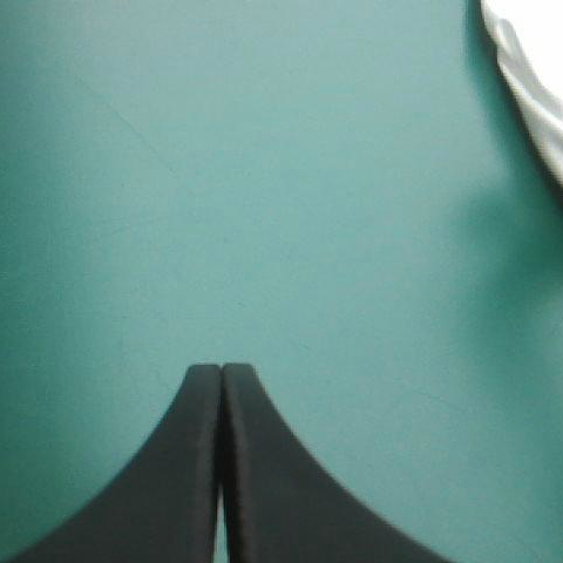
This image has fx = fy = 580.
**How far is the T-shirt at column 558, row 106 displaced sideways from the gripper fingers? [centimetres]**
right by 26.3 cm

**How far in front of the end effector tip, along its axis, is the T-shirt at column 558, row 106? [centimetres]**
~35.9 cm

